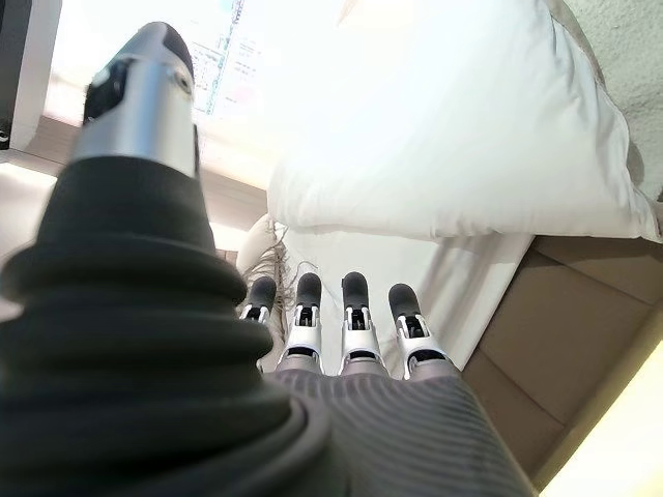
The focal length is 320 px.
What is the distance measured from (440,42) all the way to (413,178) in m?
0.25

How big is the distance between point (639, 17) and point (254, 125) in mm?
2464

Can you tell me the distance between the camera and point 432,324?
1.939 ft

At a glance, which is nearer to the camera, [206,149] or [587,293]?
[587,293]

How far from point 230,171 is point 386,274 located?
94.67 inches

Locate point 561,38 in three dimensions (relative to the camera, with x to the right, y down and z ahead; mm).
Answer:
(327, -245, 427)

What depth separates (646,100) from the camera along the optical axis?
0.41m

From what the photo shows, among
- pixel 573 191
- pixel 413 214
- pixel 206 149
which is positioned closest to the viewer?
pixel 573 191

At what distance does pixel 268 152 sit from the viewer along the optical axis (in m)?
2.77

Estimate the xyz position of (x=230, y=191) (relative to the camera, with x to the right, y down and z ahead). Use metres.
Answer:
(-0.689, -0.323, 2.808)

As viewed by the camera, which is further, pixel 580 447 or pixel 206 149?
pixel 206 149

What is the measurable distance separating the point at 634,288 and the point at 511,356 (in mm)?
201

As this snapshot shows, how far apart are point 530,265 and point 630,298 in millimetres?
126

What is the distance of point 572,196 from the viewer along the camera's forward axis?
1.334 ft

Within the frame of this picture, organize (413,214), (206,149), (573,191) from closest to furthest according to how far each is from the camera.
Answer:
(573,191), (413,214), (206,149)

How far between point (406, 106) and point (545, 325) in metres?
0.44

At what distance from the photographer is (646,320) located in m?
0.43

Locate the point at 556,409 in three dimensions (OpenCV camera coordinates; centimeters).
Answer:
(37.2, 27.4, 49.4)

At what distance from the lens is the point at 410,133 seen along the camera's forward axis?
581 millimetres

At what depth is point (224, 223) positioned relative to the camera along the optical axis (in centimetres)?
268.4

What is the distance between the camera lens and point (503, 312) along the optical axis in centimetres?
57.1

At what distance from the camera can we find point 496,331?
577mm

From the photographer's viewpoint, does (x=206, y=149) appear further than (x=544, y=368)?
Yes
